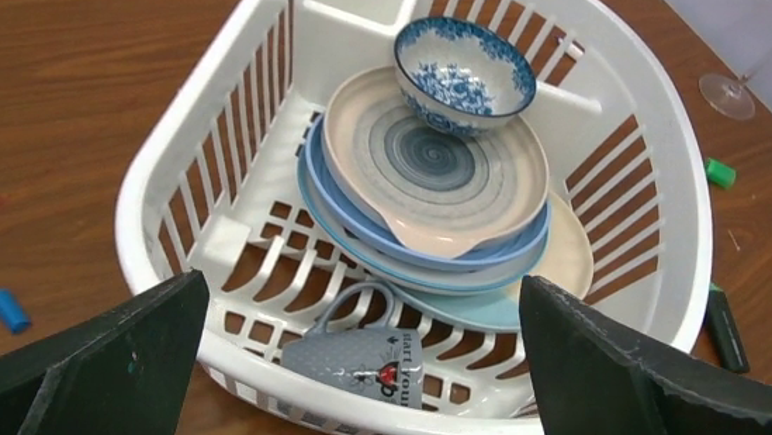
To bring the small blue cap seen at <9, 311> to the blue floral bowl seen at <464, 79>, is the motion to the right or to the left in the image?
A) left
B) right

B

Please say whether the small blue cap seen at <9, 311> appears left or right of the basket seen at <208, 203> in the photo.
A) right
B) left

B

left or right: which way does the grey mug go to reach the basket seen at <208, 203>?
A) right
B) left

B

On screen, relative to the grey mug, is the basket seen at <208, 203> up or down?
A) down
B) up

B

If a person carried the grey mug to the blue floral bowl seen at <464, 79>, would they be moving it farther from the camera or closer to the camera?
A) farther
B) closer

A

If someone slid the blue floral bowl seen at <464, 79> over to the basket seen at <208, 203>, would it travel up or down in the frame?
A) down
B) up

A

Looking at the picture, is the basket seen at <208, 203> down or up from the small blue cap seen at <9, 311>? Just say which.
A) up
B) down

A

